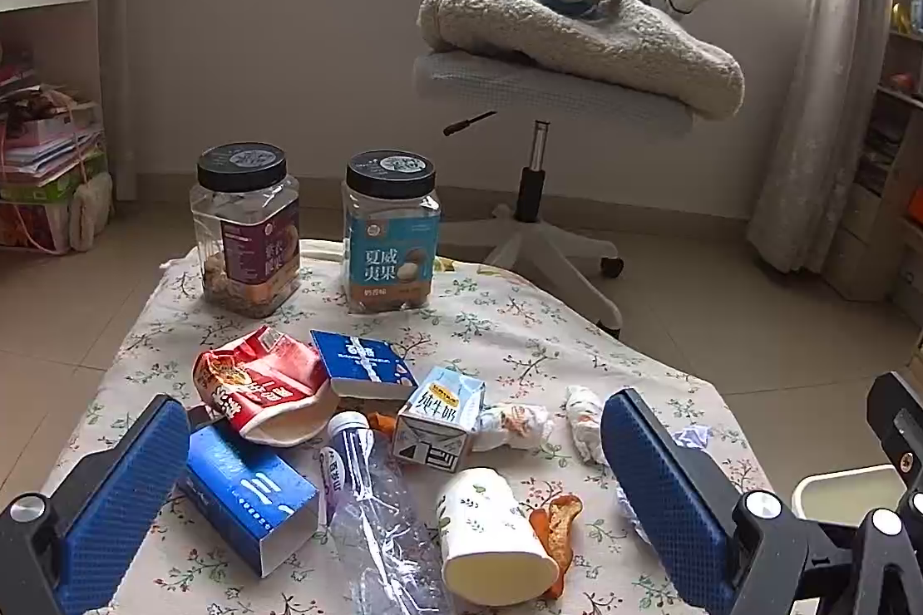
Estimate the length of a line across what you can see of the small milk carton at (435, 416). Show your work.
Actual span ≈ 5.4 cm
Edges: (404, 405), (473, 431)
Span in the image = √((473 − 404)² + (431 − 405)²) = 74 px
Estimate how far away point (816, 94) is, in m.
1.046
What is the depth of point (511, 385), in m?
0.478
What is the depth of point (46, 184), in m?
1.014
